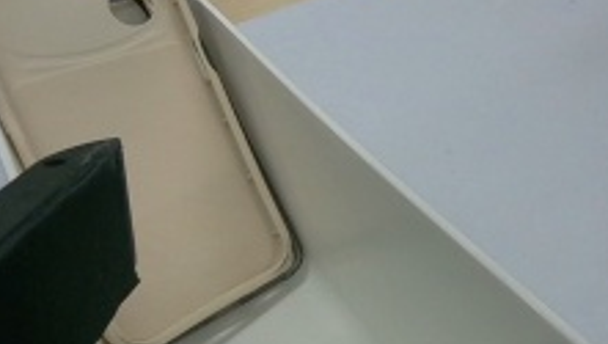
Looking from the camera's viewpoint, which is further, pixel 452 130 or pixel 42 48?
pixel 452 130

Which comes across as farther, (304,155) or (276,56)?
(276,56)

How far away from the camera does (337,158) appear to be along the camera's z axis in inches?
7.79

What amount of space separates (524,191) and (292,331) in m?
0.139

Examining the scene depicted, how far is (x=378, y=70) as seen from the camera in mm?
388

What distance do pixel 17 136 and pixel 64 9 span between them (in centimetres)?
5.7

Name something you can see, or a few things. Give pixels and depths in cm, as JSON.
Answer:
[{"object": "bin", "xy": [430, 287], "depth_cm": 17.7}, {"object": "beige phone case", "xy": [130, 122], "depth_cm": 25.1}]

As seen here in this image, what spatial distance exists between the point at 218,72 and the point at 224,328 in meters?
0.110

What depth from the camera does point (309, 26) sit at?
436 mm

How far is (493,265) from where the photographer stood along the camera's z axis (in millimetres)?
146

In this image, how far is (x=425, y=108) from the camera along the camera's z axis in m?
0.355

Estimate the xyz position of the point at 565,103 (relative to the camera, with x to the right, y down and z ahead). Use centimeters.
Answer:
(16.0, -4.2, 35.1)

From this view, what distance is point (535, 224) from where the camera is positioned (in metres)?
0.284

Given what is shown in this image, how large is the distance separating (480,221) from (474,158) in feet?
0.151

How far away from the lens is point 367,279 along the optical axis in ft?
0.708

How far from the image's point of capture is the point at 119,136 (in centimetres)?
24.8

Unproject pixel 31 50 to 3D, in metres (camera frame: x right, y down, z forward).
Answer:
(-0.108, -0.049, 0.244)

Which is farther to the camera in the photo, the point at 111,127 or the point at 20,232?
the point at 111,127
